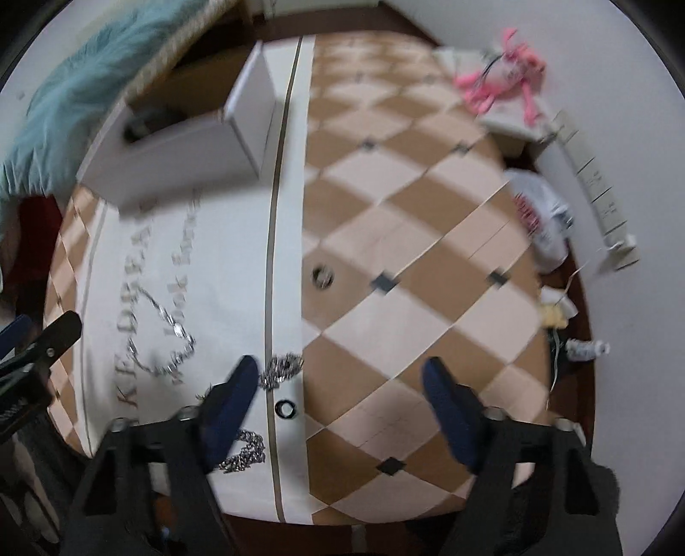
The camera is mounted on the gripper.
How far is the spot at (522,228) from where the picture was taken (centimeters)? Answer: 17.3 cm
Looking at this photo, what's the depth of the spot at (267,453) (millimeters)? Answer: 148 mm
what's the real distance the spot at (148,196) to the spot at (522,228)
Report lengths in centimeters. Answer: 33.4 cm
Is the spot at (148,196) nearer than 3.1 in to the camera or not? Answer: no
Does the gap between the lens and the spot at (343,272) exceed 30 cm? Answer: no
